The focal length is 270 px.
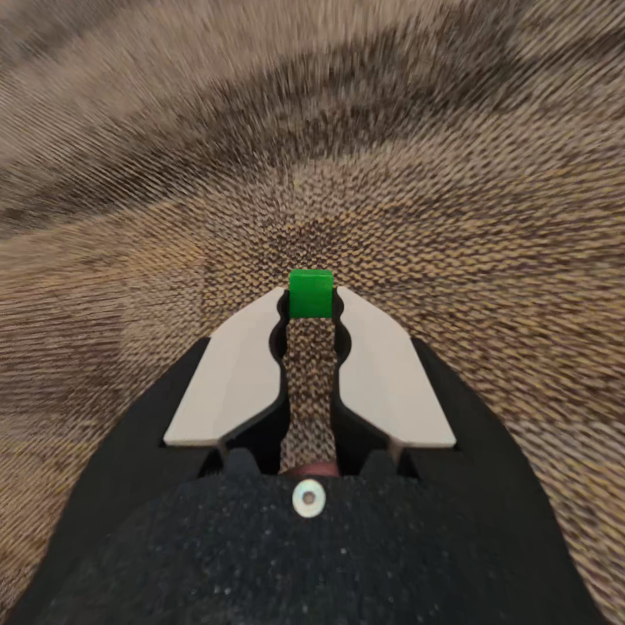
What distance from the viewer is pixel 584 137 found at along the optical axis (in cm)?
21.4

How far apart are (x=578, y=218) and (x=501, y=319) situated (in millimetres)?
97

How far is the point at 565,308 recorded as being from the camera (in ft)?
0.654

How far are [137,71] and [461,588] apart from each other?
57.8 centimetres

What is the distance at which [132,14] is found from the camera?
0.405 meters

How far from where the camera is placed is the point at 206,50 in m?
0.348

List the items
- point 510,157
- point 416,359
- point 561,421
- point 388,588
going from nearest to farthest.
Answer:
point 388,588, point 416,359, point 561,421, point 510,157

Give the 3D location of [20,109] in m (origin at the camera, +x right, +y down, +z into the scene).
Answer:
(-0.491, -0.344, 0.453)

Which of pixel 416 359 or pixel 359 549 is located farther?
pixel 416 359

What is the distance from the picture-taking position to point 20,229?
401 mm

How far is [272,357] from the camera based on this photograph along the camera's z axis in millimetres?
85

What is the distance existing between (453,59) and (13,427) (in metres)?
0.639

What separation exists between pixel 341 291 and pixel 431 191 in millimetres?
181

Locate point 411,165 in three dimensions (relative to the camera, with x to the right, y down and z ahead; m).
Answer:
(0.092, -0.136, 0.249)

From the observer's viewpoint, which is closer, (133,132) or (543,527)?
(543,527)

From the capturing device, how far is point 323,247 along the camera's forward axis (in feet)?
0.856

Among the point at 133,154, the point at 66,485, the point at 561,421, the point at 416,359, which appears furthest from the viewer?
the point at 133,154

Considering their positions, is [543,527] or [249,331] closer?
[543,527]

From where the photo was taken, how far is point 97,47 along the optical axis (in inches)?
16.41

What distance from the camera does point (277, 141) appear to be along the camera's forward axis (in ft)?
0.968

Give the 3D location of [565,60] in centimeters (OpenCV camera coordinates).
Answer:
(21.3, -21.3, 22.6)

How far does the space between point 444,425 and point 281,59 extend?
409 millimetres

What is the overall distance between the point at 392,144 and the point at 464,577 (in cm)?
30.0
